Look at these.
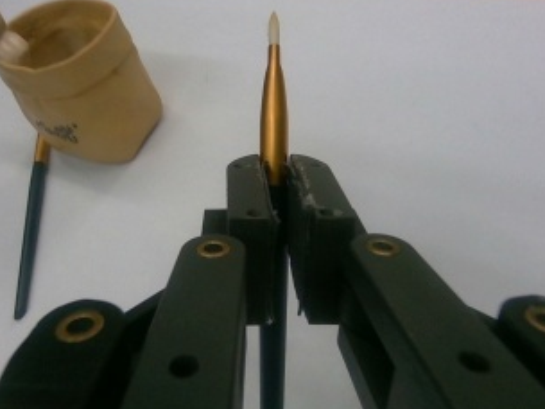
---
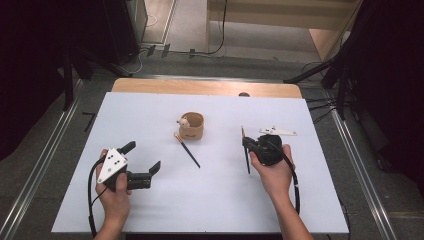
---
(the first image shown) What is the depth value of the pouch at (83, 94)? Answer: 20.1 centimetres
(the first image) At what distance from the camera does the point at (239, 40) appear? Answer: 30.3 centimetres
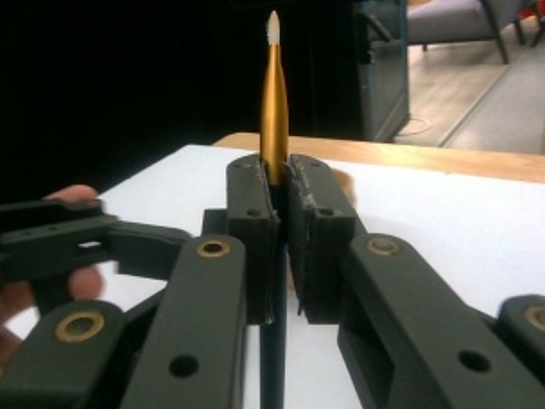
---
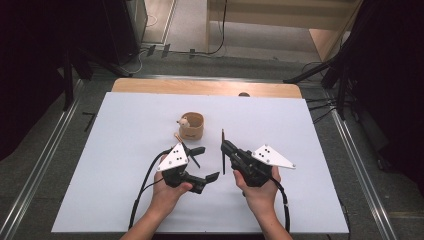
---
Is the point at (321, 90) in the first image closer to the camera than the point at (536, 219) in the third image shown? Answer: yes
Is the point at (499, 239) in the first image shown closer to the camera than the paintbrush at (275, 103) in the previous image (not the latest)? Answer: no
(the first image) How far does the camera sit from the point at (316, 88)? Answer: 25.8 centimetres
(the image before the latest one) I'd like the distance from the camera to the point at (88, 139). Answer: 113.7 centimetres
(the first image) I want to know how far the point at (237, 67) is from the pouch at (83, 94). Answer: 12.0 centimetres
